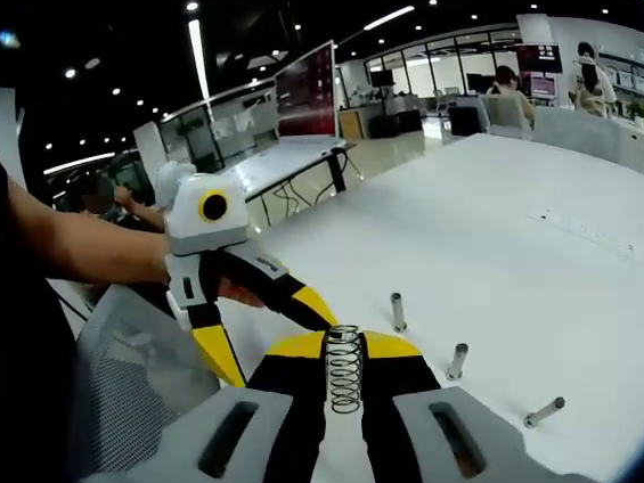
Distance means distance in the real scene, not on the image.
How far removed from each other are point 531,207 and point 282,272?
0.487 m

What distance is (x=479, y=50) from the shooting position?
293.4 centimetres

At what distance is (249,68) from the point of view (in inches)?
165.09

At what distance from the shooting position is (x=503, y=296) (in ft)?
0.784

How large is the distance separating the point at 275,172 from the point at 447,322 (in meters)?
0.421

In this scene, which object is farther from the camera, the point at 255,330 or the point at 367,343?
the point at 255,330

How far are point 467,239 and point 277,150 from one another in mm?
538

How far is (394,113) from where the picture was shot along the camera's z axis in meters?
4.394

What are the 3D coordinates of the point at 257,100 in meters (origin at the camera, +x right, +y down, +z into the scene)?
(-1.455, -3.022, 4.496)

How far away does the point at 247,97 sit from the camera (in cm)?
442.7

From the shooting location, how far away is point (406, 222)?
451mm

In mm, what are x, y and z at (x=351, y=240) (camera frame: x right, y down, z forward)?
(56, -1, 455)

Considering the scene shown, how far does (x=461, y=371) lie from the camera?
0.186 meters

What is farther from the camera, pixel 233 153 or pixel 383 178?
pixel 233 153

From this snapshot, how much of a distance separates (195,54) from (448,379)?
4545 mm

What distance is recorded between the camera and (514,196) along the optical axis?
1.322 feet

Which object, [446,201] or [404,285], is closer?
[404,285]
